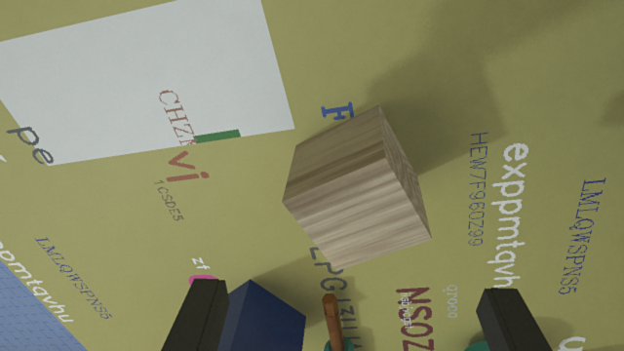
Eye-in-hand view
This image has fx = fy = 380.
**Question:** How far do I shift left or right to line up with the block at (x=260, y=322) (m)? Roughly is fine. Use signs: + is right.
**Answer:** -0.04

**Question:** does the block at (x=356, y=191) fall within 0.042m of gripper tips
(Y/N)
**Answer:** Y

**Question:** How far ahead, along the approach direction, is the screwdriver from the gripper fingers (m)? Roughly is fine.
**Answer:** 0.05

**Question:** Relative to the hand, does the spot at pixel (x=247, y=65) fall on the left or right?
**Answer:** left

